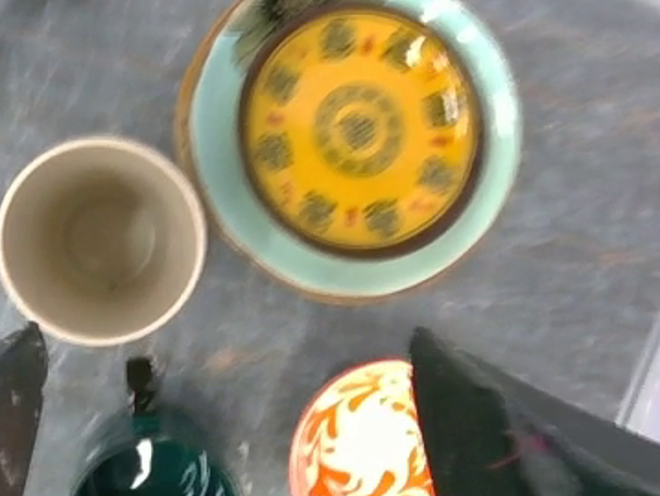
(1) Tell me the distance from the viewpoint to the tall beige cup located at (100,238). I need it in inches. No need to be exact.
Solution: 16 in
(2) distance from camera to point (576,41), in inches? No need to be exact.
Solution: 20 in
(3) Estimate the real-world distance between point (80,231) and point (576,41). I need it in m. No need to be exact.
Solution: 0.35 m
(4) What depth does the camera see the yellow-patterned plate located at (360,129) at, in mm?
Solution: 435 mm
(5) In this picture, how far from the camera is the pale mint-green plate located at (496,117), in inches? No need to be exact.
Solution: 18 in
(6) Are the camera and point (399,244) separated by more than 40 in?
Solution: no
